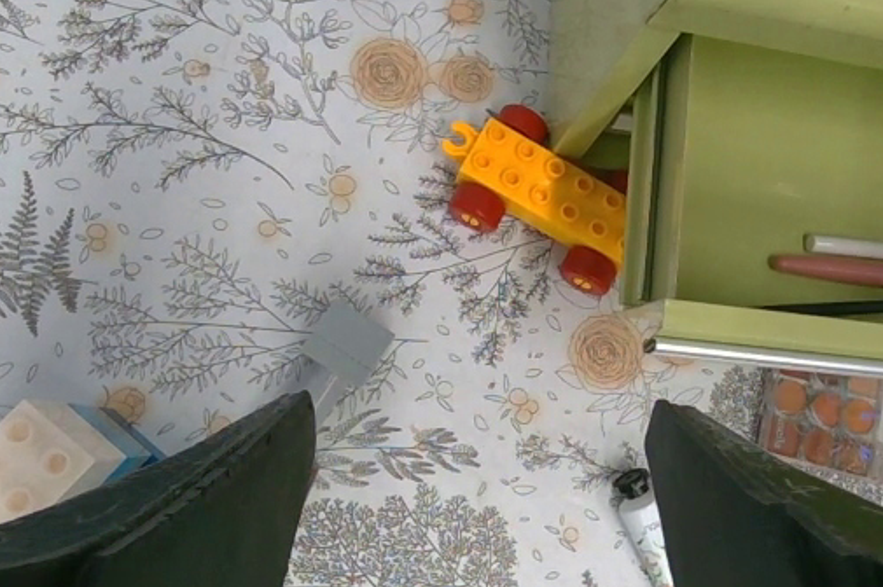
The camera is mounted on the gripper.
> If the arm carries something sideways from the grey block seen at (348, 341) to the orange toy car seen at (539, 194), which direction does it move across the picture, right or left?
right
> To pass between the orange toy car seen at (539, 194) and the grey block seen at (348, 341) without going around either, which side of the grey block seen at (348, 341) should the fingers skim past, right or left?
right
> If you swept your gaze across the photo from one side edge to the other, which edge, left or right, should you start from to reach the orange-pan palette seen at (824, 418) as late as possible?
left
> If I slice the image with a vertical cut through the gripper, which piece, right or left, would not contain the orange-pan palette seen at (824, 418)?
left
